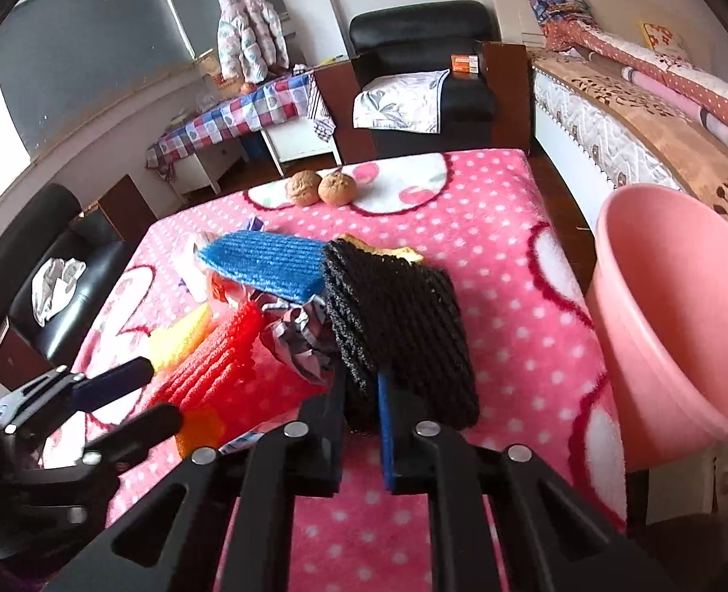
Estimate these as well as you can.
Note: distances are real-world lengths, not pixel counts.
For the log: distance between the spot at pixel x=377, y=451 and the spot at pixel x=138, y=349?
My estimate is 24.8 cm.

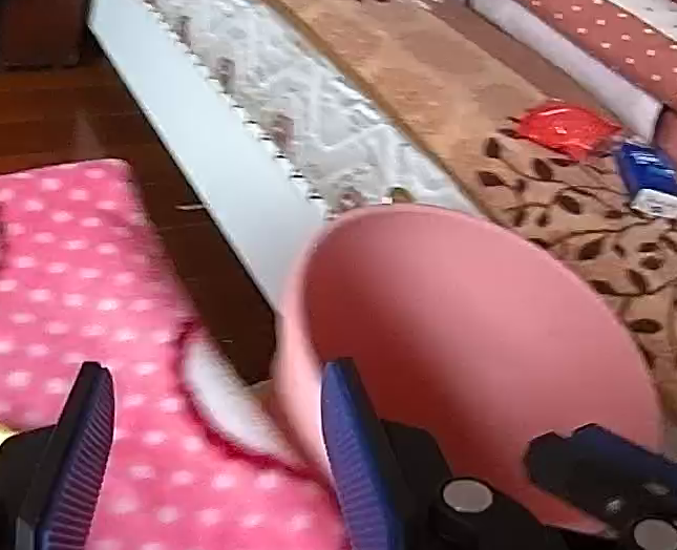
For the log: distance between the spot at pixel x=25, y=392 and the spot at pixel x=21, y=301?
My estimate is 5.1 cm.

